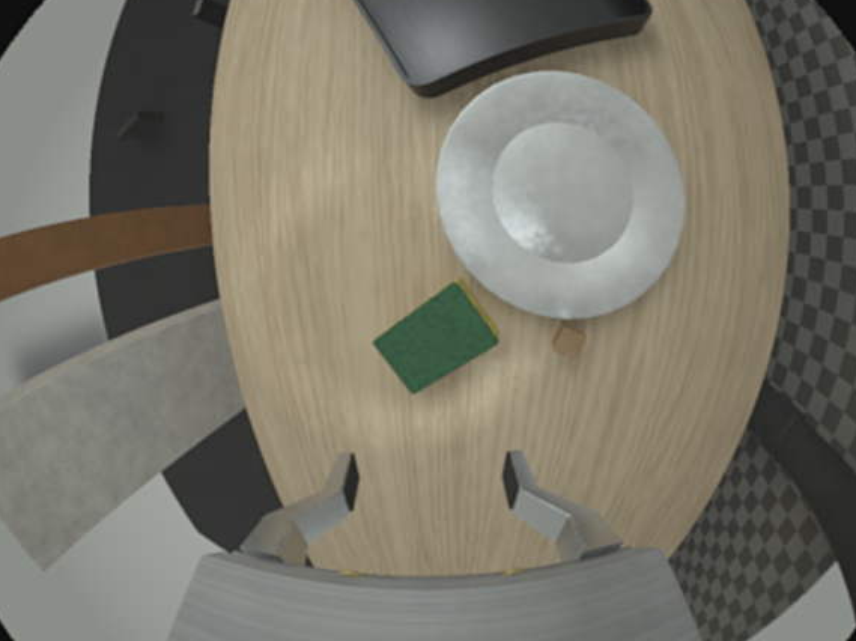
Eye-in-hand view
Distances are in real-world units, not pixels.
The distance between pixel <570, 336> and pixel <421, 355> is 6 inches.
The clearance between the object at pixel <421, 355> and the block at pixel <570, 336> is 2 inches.
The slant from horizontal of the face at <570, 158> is 0°.
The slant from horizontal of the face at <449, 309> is 0°.
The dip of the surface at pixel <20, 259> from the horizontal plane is 90°.
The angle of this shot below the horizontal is 68°.
